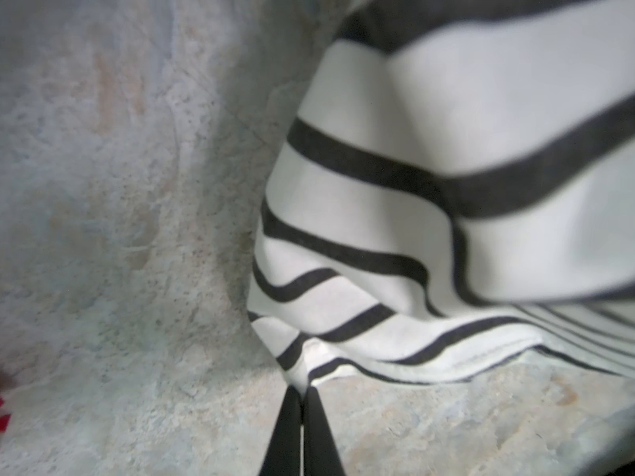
Prompt: Is the spot at (259,359) farther from the camera than the spot at (241,174), or is it the other way around?
Response: The spot at (259,359) lies farther out.

Prompt: Tell me the distance from the viewpoint to the spot at (607,445). I need it in cm. Roughly is fine.
Response: Close to 18 centimetres.

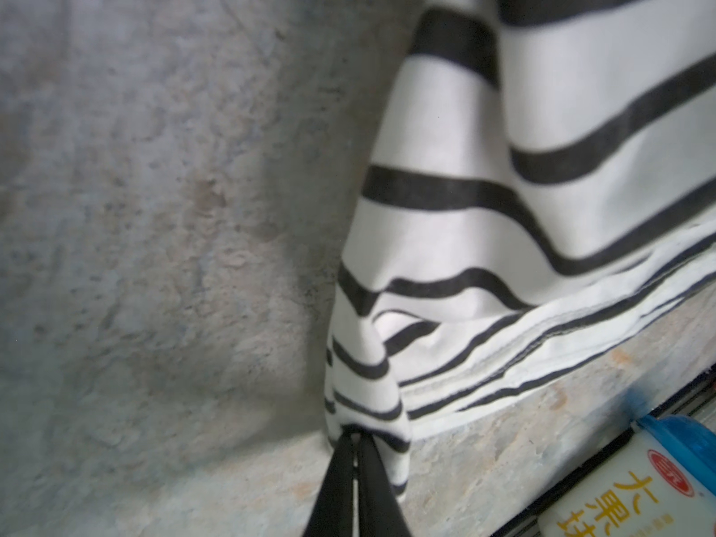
Prompt: Is the spot at (463,419) farther from the camera than the spot at (616,363), or is it the other way around?
Response: The spot at (616,363) lies farther out.

Prompt: Tell me the distance from the viewpoint to the spot at (189,459). I need it in cm. Roughly is fine.
Response: Close to 9 centimetres.

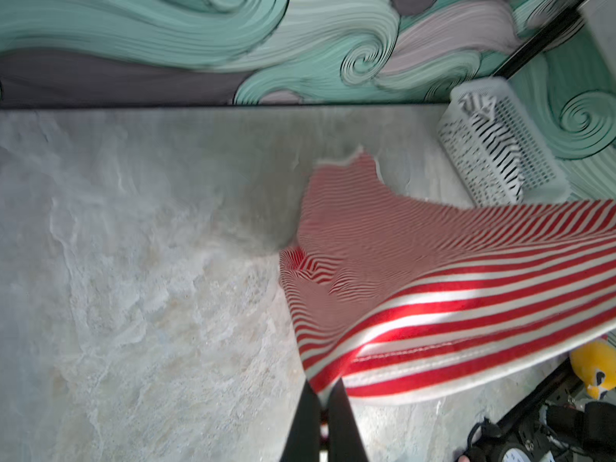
Prompt: Is the spot at (505,405) farther from the camera than the spot at (52,267), or is it the other way around?
Response: The spot at (505,405) lies farther out.

Prompt: Tell me the distance from the viewpoint to the spot at (177,298). I need it in cm. Roughly is fine.
Response: Close to 39 centimetres.

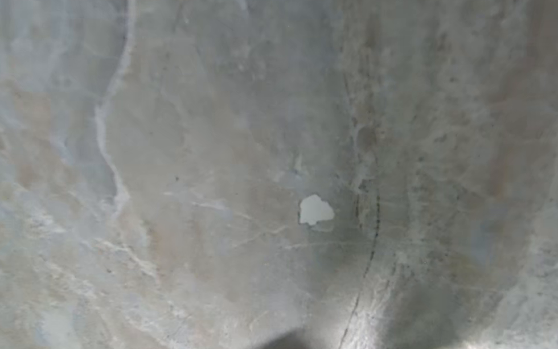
Prompt: Is the spot at (0,26) farther from the camera than the spot at (521,191), or is it the other way around?
Response: The spot at (0,26) lies farther out.

Prompt: Tell me the distance from the viewpoint to the spot at (74,16). I need it in cm. Roughly is fine.
Response: Close to 10 centimetres.

